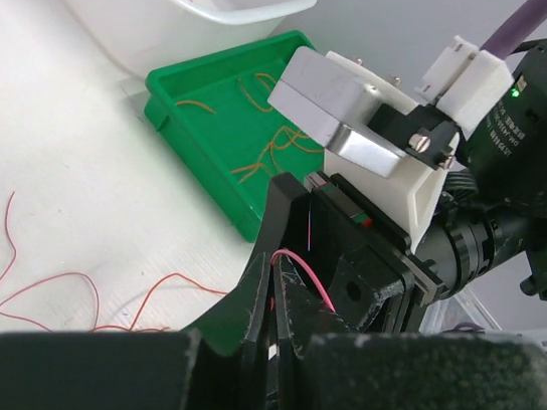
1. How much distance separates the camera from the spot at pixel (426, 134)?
131 mm
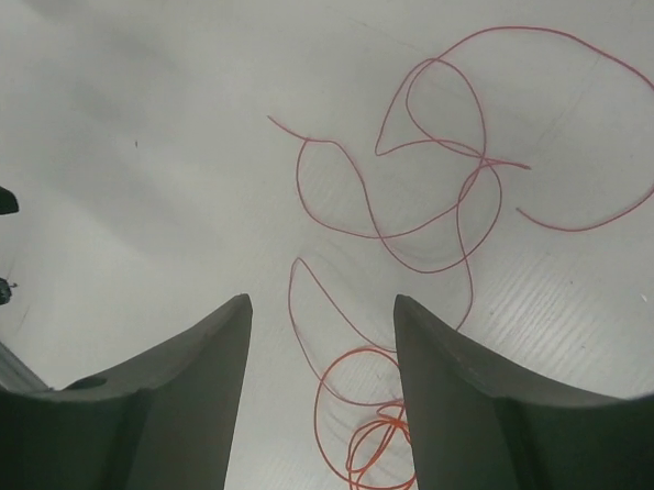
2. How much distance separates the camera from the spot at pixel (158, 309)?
379 mm
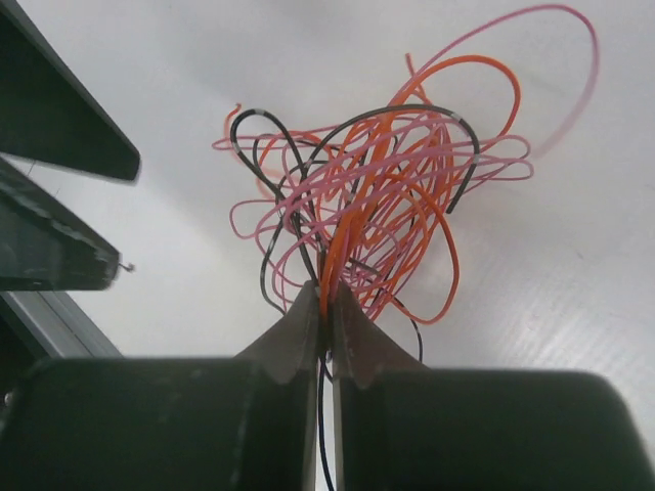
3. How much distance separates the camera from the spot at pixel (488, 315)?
215 mm
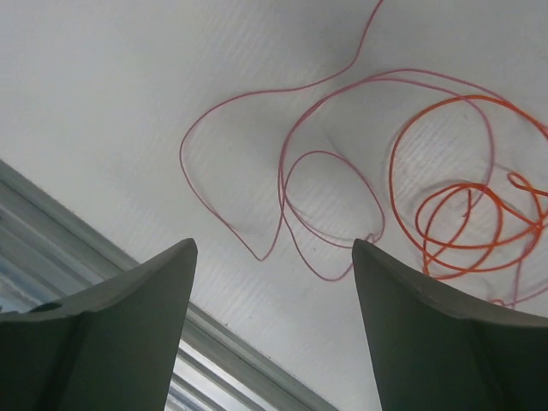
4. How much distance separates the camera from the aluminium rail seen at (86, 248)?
272 mm
